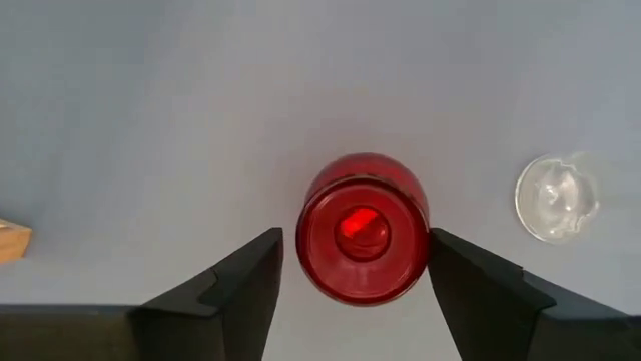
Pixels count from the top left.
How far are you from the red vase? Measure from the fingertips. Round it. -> 2 cm
